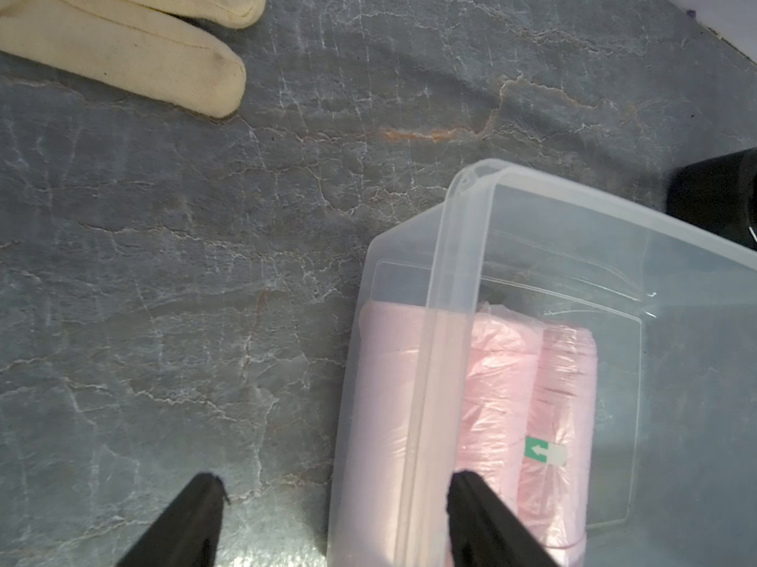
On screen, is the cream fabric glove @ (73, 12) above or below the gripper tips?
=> In the picture, the cream fabric glove @ (73, 12) is above the gripper tips.
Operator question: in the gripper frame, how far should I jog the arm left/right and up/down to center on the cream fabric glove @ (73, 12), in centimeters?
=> Aligning the claw with the cream fabric glove @ (73, 12) in the gripper's own frame takes 10.3 cm left and 11.2 cm up.
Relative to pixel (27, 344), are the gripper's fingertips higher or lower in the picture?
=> The gripper's fingertips are lower in the picture.
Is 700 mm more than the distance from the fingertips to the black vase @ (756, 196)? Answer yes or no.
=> Yes
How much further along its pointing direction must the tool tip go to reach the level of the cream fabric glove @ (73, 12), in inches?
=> In the gripper's forward direction, the gap from the tips to the cream fabric glove @ (73, 12) measures 4.6 in.
